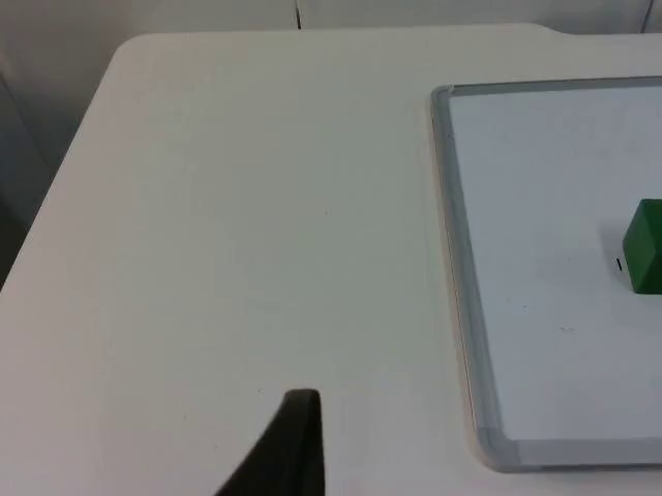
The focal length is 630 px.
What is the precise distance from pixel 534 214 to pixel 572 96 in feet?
0.563

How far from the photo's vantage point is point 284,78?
67.9cm

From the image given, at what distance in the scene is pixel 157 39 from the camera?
2.442ft

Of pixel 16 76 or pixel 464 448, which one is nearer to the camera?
pixel 464 448

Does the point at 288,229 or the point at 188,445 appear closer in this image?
the point at 188,445

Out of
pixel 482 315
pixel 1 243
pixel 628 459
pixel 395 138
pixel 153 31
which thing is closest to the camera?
pixel 628 459

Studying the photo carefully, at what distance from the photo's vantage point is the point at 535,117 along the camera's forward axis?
61.0 centimetres

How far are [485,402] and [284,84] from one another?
406 mm

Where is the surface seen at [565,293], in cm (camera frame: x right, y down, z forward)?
(17.0, 2.6, 47.3)

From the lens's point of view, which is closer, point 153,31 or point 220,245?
point 220,245

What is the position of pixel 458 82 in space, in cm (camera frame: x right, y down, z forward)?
(12.7, -18.3, 65.7)

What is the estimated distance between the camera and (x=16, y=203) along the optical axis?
0.950 m

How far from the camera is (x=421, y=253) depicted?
1.666 ft

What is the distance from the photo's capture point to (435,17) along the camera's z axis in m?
0.726

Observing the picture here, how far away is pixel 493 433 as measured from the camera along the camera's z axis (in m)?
0.405

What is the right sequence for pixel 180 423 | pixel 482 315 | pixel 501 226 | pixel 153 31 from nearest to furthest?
pixel 180 423, pixel 482 315, pixel 501 226, pixel 153 31

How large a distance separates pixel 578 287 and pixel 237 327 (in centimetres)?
25.6

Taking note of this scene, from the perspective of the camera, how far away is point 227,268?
509mm

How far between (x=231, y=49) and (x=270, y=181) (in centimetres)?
23.1

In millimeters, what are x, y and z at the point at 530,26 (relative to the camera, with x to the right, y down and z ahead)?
(218, -262, 719)

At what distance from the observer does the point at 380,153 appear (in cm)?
59.1

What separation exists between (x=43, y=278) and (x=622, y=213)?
1.541 feet

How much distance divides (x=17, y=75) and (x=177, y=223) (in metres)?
0.406
